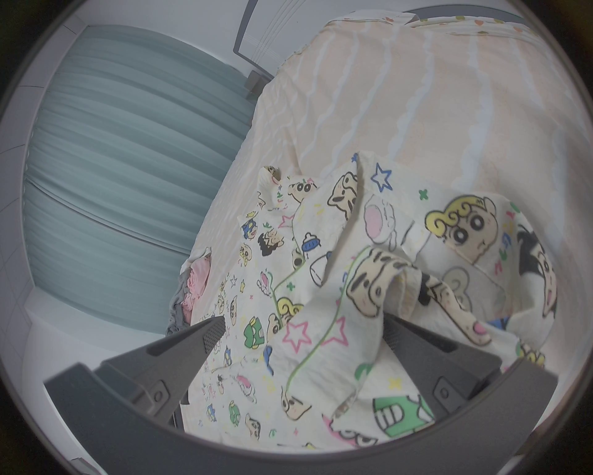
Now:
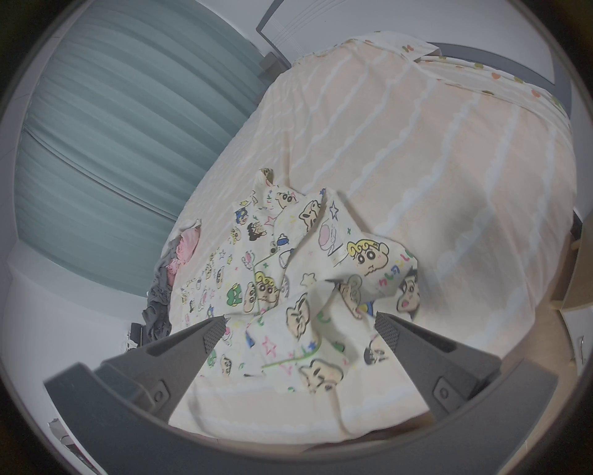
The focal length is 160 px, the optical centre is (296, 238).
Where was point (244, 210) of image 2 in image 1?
[251, 221]
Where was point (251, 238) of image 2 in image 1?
[265, 253]
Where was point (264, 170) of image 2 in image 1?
[268, 167]
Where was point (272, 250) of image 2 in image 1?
[297, 262]
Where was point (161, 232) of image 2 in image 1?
[174, 268]
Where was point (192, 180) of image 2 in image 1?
[201, 211]
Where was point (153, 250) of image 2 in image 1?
[172, 287]
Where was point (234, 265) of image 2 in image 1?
[249, 293]
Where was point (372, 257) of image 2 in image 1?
[479, 226]
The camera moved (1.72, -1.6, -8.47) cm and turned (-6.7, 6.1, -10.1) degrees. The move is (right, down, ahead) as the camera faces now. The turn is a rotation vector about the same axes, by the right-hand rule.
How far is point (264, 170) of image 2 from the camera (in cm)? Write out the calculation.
Match in image 1: (268, 167)
Lens distortion: small
Corrected for the turn = (268, 167) rotated by (6.7, -6.1, 10.1) degrees = (264, 136)
Disparity in y = 136 - 170 = -34 px
Pixels from centre = 136 - 238 = -102 px
Depth = (focal length * move down - pixels from centre * move ahead) / disparity = (160 * (-1.6) - (-102) * (-8.47)) / (-34) = (-256 - 863.94) / (-34) = -1119.94 / (-34) = 32.9 cm
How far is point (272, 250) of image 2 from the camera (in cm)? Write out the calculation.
Match in image 1: (297, 262)
Lens distortion: small
Corrected for the turn = (297, 262) rotated by (6.7, -6.1, 10.1) degrees = (277, 242)
Disparity in y = 242 - 250 = -8 px, too small to triangulate
Depth ≈ 24.6 cm
